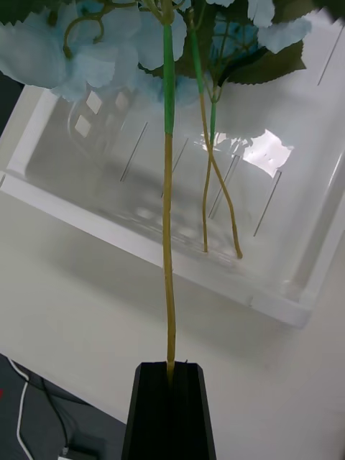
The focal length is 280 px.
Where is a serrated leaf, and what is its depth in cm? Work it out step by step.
Pixel: (269, 66)
Endpoints: (228, 80), (301, 54)
Apparent size = √((301 - 228)² + (80 - 54)²) = 77 px
Physical size ≈ 8.1 cm
Distance = focal length · physical size / apparent size = 280 · 8.1 / 77 = 29.5 cm
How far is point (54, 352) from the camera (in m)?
0.320
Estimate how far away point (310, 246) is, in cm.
28.0
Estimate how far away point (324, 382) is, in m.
0.279
